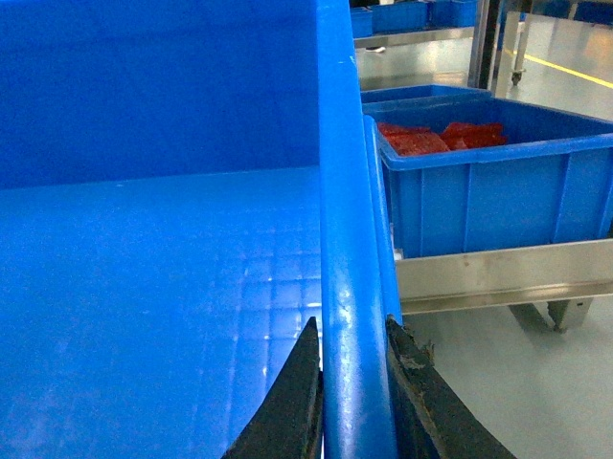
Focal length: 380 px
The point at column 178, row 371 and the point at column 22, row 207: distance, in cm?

21.9 centimeters

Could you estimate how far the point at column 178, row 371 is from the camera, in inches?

9.7 inches

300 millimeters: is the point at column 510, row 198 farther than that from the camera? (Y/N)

Y

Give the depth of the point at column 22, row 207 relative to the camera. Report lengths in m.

0.332 meters

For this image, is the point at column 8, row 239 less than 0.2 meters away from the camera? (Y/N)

N

